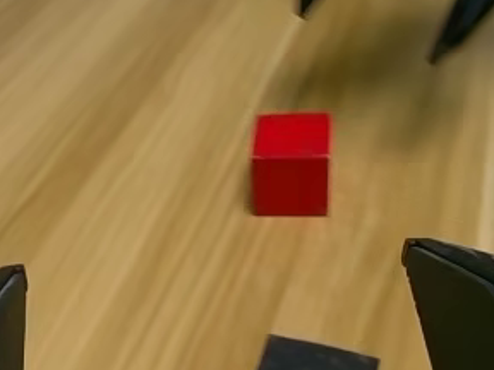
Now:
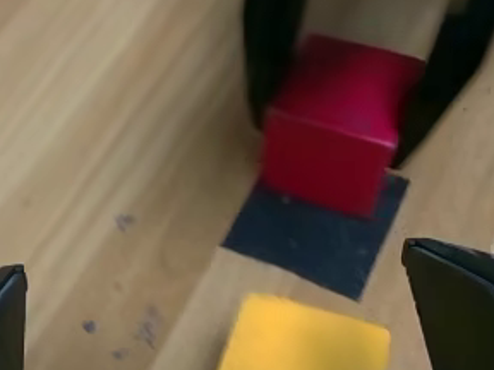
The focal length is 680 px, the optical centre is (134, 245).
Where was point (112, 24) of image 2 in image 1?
[112, 260]
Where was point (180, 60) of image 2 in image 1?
[174, 283]
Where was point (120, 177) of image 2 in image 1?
out of view
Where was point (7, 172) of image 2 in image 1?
out of view
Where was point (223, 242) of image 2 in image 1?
out of view
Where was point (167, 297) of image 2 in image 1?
out of view
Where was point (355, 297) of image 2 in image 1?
out of view
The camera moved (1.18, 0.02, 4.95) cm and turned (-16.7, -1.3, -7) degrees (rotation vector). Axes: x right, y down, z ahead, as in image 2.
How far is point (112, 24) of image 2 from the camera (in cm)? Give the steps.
Match in image 1: (112, 260)
Lens distortion: small
Without the rotation = (112, 260) rotated by (16.7, 1.3, 7) degrees = (138, 56)
Disparity in y = 56 - 24 = 32 px
Pixels from centre = 56 - 245 = -189 px
Depth = (focal length * move down - pixels from centre * move ahead) / disparity = (680 * 0.02 - (-189) * 4.95) / 32 = (13.6 - (-935.55)) / 32 = 949.15 / 32 = 29.7 cm
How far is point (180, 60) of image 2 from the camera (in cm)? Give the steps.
Match in image 1: (174, 283)
Lens distortion: small
Without the rotation = (174, 283) rotated by (16.7, 1.3, 7) degrees = (198, 88)
Disparity in y = 88 - 60 = 28 px
Pixels from centre = 88 - 245 = -157 px
Depth = (focal length * move down - pixels from centre * move ahead) / disparity = (680 * 0.02 - (-157) * 4.95) / 28 = (13.6 - (-777.15)) / 28 = 790.75 / 28 = 28.2 cm
